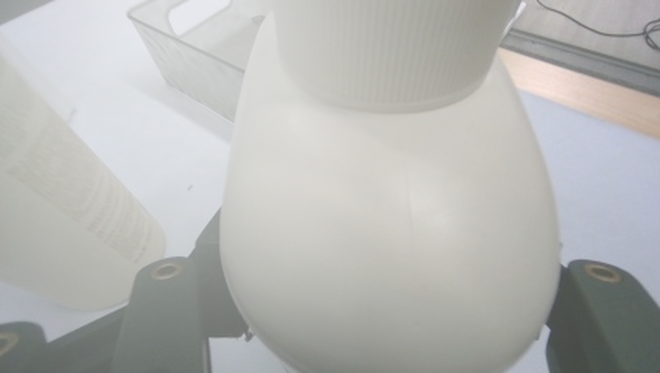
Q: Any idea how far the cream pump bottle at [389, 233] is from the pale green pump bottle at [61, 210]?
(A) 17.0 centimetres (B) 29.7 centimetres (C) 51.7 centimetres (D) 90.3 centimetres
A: (A)
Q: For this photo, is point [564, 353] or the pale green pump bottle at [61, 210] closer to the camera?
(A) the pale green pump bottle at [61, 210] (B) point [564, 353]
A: (B)
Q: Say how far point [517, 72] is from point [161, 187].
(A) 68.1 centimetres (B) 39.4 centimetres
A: (B)
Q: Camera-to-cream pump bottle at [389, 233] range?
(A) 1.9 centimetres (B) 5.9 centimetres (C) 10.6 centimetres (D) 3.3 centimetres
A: (B)
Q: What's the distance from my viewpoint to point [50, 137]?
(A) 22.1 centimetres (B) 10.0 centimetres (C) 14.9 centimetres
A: (C)
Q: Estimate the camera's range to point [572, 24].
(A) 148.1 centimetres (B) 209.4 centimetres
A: (A)
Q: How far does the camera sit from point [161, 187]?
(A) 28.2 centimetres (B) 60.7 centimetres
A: (A)
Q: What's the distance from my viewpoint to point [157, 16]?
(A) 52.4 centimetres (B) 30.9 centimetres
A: (B)
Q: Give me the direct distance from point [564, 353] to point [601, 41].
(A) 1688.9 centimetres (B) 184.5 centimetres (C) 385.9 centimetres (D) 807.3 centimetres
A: (B)
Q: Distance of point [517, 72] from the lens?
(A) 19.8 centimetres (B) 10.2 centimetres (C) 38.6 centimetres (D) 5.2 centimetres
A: (C)
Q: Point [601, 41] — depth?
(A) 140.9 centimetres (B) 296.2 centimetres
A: (A)
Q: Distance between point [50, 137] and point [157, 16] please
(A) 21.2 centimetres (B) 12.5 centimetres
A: (A)
